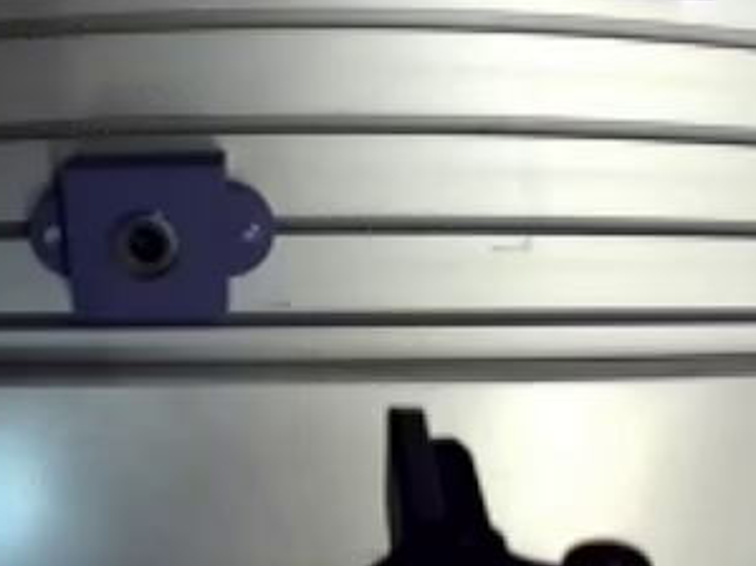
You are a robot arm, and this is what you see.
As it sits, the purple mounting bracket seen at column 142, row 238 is 2 cm tall.
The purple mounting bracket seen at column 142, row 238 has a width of 8 cm.
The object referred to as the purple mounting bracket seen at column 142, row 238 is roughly 12 cm long.
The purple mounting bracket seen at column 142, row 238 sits 45 cm from the camera.
